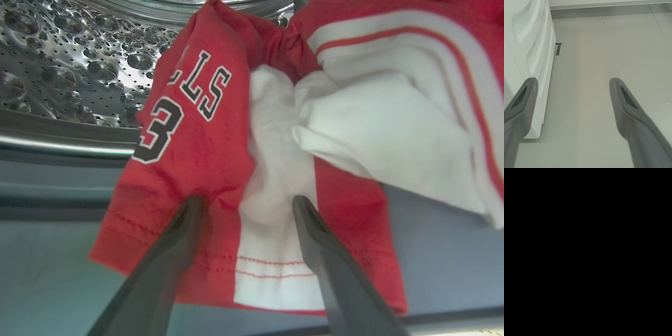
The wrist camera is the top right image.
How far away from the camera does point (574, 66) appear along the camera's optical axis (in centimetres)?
70.8

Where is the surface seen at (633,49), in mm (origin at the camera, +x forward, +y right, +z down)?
(764, 178, -145)

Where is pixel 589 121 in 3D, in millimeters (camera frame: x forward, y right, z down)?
(546, 2, 108)

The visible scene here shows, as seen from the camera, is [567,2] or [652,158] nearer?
[652,158]

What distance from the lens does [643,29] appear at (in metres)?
0.850

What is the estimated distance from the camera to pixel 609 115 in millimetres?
560

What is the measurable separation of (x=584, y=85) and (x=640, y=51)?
0.280 metres

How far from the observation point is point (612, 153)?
484 millimetres

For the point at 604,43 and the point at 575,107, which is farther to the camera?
the point at 604,43

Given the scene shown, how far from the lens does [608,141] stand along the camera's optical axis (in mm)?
505

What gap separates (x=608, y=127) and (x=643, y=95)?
6.60 inches

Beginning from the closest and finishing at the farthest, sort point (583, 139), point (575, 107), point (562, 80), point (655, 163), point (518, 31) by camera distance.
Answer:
point (655, 163) → point (518, 31) → point (583, 139) → point (575, 107) → point (562, 80)

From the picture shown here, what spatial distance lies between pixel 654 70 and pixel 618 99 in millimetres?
626

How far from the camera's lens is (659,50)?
2.479ft

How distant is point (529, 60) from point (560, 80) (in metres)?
0.238

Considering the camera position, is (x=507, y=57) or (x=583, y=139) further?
(x=583, y=139)

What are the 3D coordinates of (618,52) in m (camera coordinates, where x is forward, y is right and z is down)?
(0.754, 0.117, -0.132)

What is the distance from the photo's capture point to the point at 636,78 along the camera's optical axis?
0.661 m

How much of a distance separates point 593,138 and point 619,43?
44.5 cm

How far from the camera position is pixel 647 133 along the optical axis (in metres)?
0.080

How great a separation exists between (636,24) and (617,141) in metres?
0.594

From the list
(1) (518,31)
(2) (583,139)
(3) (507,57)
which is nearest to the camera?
(3) (507,57)

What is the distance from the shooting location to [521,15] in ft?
1.260
